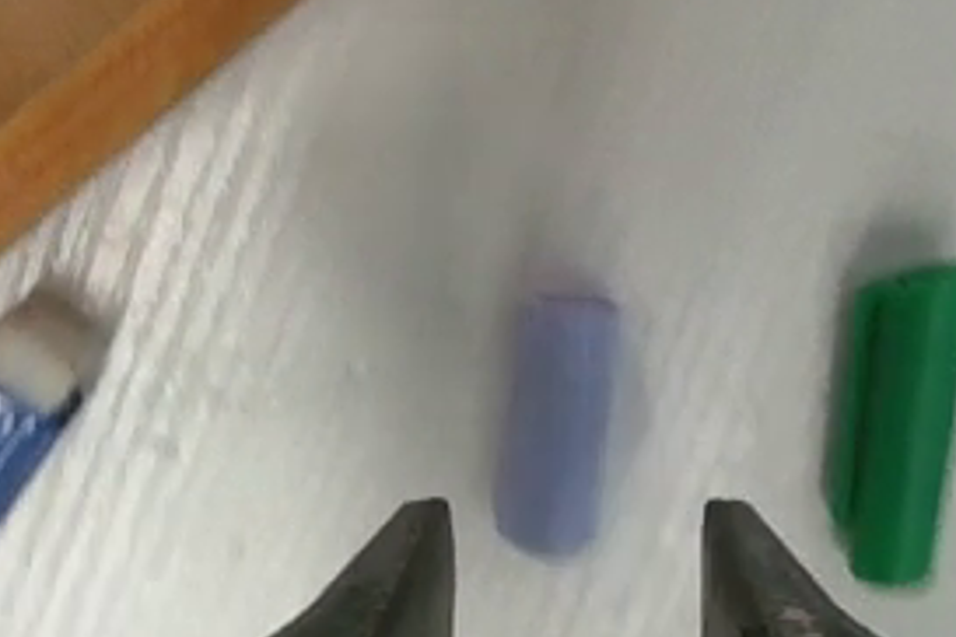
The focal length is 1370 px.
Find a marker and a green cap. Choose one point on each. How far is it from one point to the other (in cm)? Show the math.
Marker: at (8, 407), depth ≈ 14.8 cm
Green cap: at (912, 323), depth ≈ 16.2 cm
Difference across the image ≈ 10.2 cm
Depth difference = 16.2 - 14.8 = 1.4 cm
Total distance = √(difference across the image² + depth difference²) = √(10.2² + 1.4²) = 10.3 cm
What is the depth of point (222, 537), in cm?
16.7
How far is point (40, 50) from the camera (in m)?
0.147
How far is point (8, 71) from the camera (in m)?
0.147
